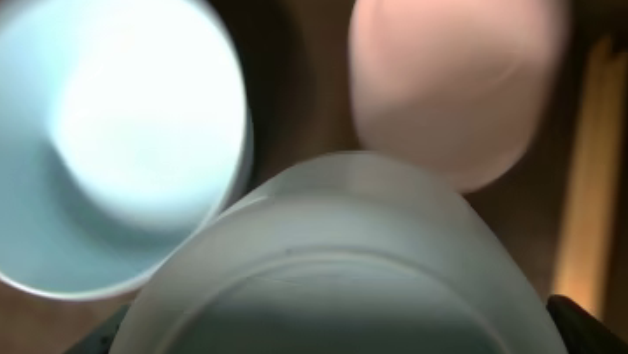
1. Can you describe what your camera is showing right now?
It's a blurry close-up in which a greyish rounded object fills the lower middle, with a pale blue open container at the left and a pinkish object behind, over a dark brown surface.
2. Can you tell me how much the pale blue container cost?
I can't tell what the pale blue container cost from a photo.
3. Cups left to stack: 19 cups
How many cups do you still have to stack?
19 cups
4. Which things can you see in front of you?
I can see a pale blue cup-like container, a pinkish rounded object, a large greyish rounded object up close, and a light wooden-looking strip on a dark brown surface.
5. In the actual world, the white cup at pixel column 460, row 49 is how far from the point at pixel column 343, row 302, in centimetres? Number only.
9.7
